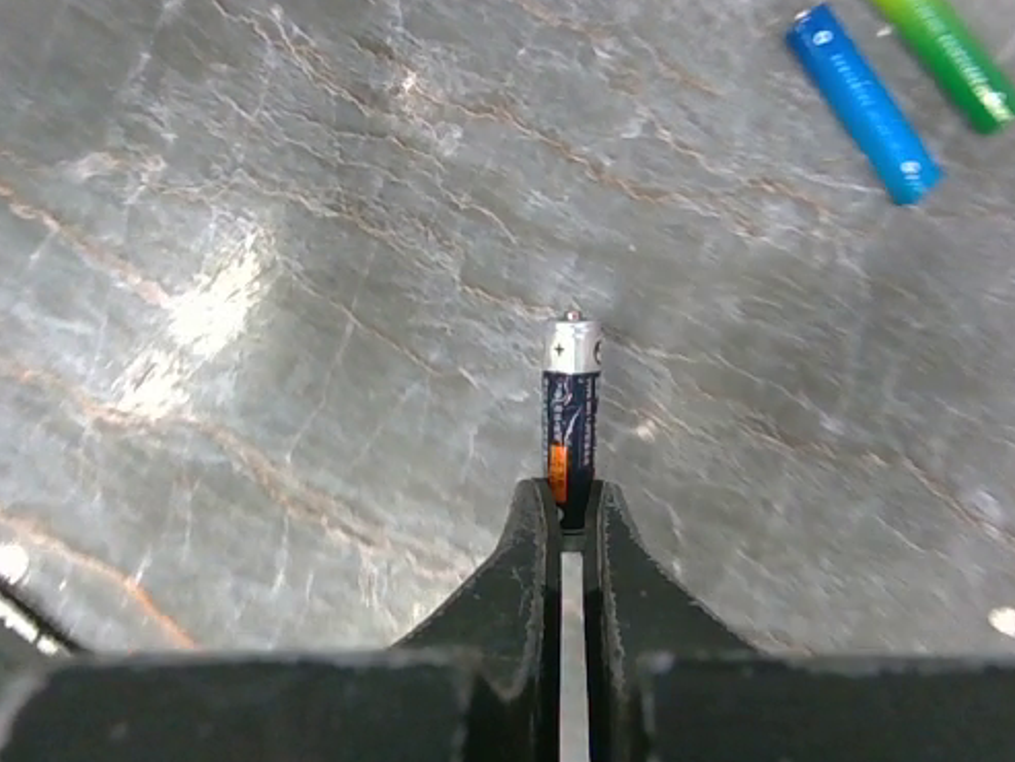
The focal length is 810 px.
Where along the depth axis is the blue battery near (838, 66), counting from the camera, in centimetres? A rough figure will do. Close to 16cm.
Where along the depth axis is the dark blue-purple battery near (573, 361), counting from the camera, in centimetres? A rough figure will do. Close to 14cm.
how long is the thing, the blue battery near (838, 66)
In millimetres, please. Approximately 43mm.
